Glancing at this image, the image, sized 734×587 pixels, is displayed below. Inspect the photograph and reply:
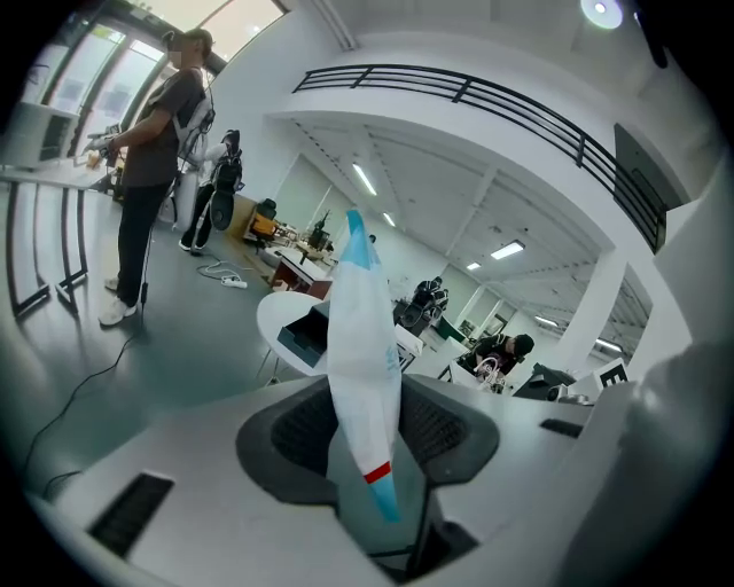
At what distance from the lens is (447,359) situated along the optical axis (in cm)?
367.7

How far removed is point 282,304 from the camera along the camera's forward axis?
2.147 ft

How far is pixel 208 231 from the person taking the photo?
1.732 meters

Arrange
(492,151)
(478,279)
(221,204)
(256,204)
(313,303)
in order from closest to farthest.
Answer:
(313,303) → (492,151) → (221,204) → (256,204) → (478,279)

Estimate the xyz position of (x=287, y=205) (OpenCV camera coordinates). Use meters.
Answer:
(-2.164, -2.459, 4.376)

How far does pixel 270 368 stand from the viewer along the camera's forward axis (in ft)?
3.731

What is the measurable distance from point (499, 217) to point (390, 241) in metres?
4.664

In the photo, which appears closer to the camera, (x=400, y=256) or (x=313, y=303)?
(x=313, y=303)

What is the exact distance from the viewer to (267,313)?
21.50 inches

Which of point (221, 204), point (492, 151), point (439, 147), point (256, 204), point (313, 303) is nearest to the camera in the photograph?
point (313, 303)

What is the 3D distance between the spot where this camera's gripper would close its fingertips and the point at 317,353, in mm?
382

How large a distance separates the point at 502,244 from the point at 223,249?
17.986 feet

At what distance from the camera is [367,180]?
3.524 metres

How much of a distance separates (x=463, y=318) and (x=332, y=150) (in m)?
7.313

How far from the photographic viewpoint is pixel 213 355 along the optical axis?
0.927m

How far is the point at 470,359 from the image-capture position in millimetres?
1829

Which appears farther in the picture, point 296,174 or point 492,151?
point 296,174

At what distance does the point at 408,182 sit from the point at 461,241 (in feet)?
8.227

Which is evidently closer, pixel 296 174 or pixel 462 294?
pixel 296 174

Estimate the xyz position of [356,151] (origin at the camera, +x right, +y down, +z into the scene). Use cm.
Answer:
(-17.0, -302.2, 312.2)

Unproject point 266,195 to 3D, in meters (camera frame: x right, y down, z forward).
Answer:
(-2.398, -2.403, 3.631)

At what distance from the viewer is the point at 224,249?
2302 mm

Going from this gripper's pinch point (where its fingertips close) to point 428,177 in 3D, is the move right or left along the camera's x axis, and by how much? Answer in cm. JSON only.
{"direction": "right", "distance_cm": 117.1}

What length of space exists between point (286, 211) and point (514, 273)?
683.6cm

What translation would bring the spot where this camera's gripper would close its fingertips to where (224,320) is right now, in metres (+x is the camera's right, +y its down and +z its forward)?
(-1.201, 0.184, 1.132)

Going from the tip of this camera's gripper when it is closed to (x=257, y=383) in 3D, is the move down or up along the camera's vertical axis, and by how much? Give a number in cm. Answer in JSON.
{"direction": "down", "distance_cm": 55.2}

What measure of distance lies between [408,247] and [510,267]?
12.264 feet
